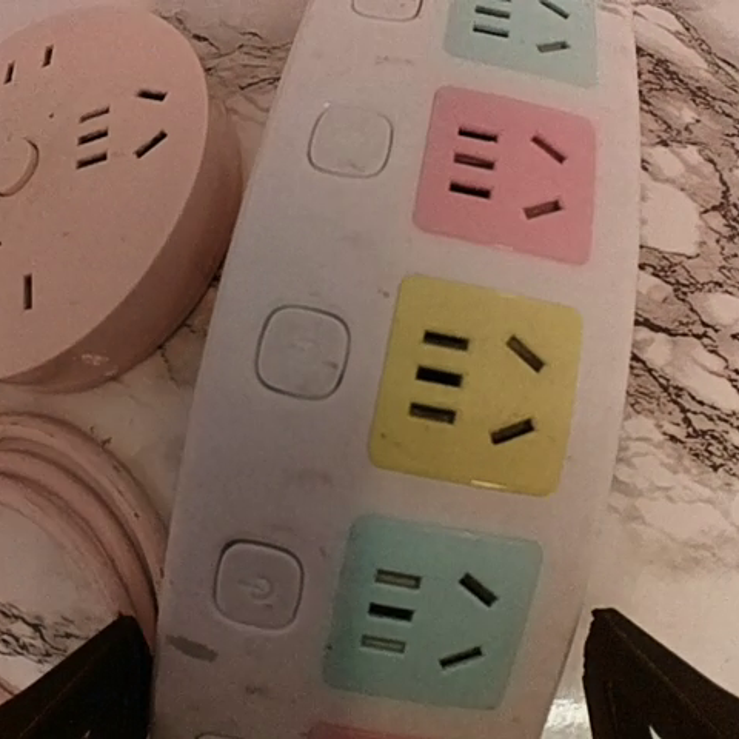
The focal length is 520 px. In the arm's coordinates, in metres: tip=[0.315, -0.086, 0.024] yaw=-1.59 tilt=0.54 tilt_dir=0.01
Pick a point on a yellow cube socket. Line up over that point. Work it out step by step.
Yellow cube socket: pixel (481, 373)
Spot straight below the gripper: (367, 650)
Gap right in the image ≈ 0.021 m
Gap up in the image ≈ 0.053 m
Image right, in the arm's axes = (cos(yaw), sin(yaw)) = (cos(-1.59), sin(-1.59)) = (-0.019, -1.000)
Image up, in the arm's axes = (-sin(yaw), cos(yaw)) = (1.000, -0.019)
Move = gap right · image right + gap up · image up = 0.021 · (-0.019, -1.000) + 0.053 · (1.000, -0.019) = (0.053, -0.022) m
Target = tip + move = (0.315, -0.086) + (0.053, -0.022) = (0.368, -0.108) m
Length of the move = √(0.053² + (-0.022)²) = 0.057 m
Lined up to begin with (within 0.02 m)? 0.057 ≥ 0.02, so no
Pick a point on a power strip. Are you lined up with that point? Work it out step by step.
Power strip: pixel (408, 407)
Spot straight below the gripper: (367, 650)
Gap right in the image ≈ 0.008 m
Gap up in the image ≈ 0.047 m
Image right, in the arm's axes = (cos(yaw), sin(yaw)) = (cos(-1.59), sin(-1.59)) = (-0.019, -1.000)
Image up, in the arm's axes = (-sin(yaw), cos(yaw)) = (1.000, -0.019)
Move = gap right · image right + gap up · image up = 0.008 · (-0.019, -1.000) + 0.047 · (1.000, -0.019) = (0.047, -0.009) m
Target = tip + move = (0.315, -0.086) + (0.047, -0.009) = (0.362, -0.095) m
Length of the move = √(0.047² + (-0.009)²) = 0.048 m
Lined up (within 0.02 m)? 0.048 ≥ 0.02, so no
